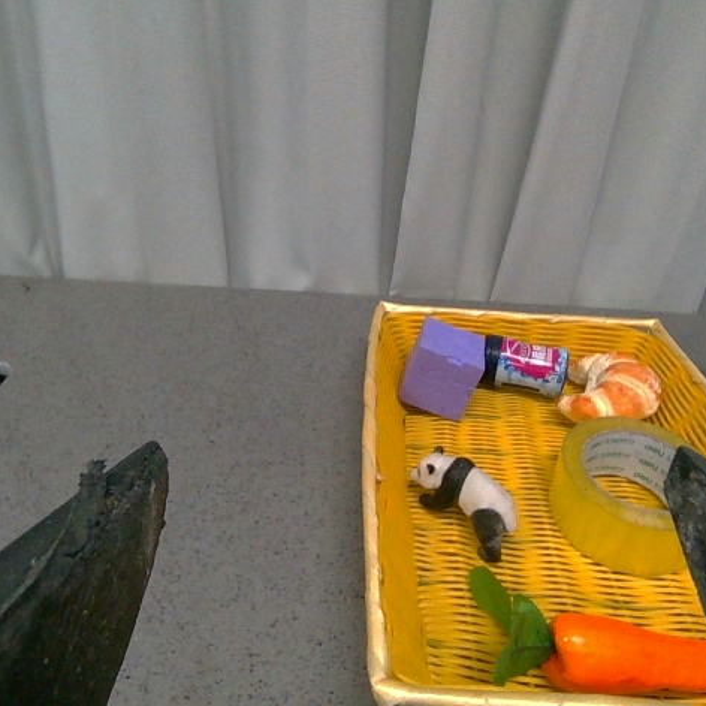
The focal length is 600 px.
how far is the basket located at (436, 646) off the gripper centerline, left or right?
0.037 metres right
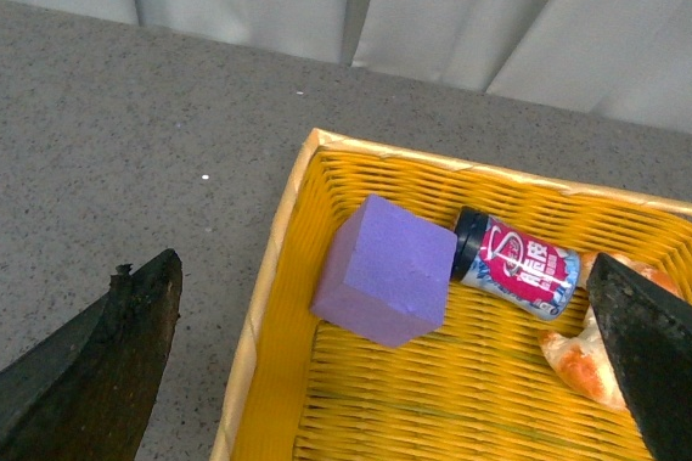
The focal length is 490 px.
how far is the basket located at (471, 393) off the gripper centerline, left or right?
0.071 metres right
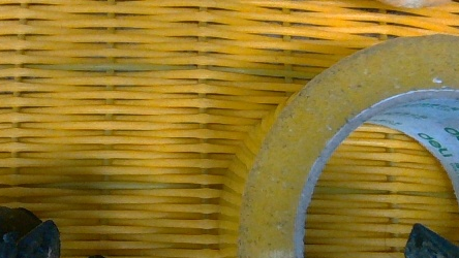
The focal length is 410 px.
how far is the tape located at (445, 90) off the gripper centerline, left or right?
0.058 metres right
